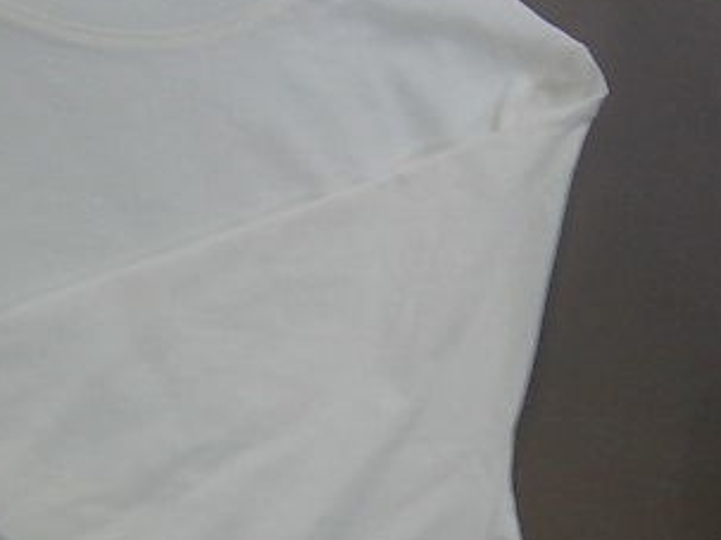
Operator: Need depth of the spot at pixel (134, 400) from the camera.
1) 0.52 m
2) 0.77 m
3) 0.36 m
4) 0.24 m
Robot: 3
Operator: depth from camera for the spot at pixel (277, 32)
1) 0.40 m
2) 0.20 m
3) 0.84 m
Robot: 1
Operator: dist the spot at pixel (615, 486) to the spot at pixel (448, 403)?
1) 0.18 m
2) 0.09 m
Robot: 2
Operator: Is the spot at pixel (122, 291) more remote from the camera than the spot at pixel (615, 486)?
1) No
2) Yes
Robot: 1
